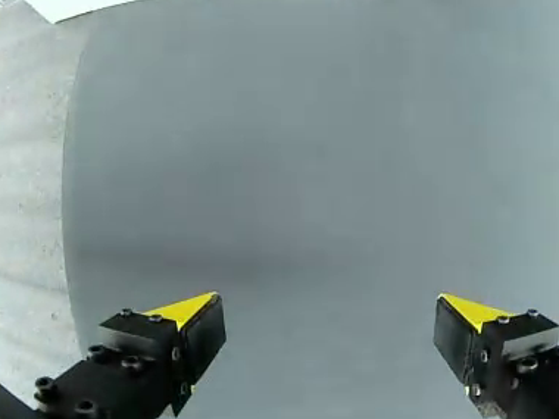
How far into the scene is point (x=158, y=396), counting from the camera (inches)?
2.6 in

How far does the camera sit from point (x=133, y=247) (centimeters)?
24.8 cm

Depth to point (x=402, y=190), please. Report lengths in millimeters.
240 mm

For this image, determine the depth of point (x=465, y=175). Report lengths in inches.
9.4 in

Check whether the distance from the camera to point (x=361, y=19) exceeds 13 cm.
yes

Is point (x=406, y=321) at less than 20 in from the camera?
yes

